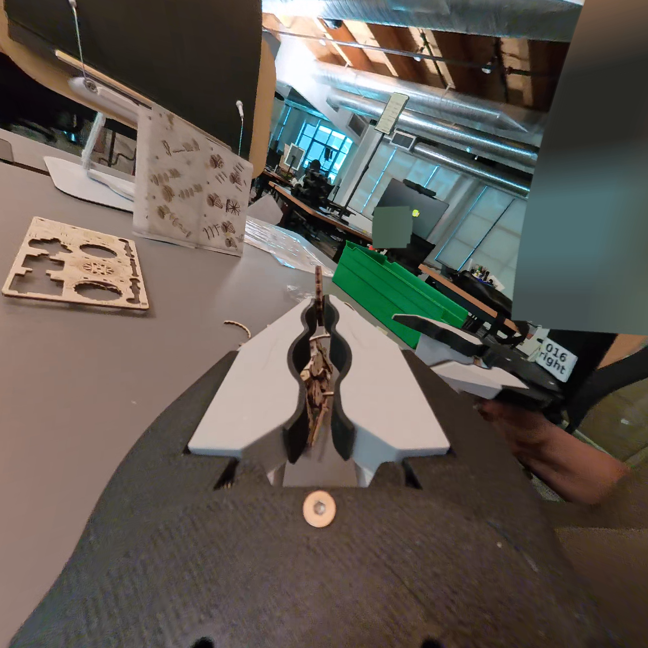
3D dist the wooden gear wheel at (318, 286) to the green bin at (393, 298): 18.0 inches.
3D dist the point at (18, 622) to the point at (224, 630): 5.2 inches.
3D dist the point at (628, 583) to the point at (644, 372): 74.4 inches.
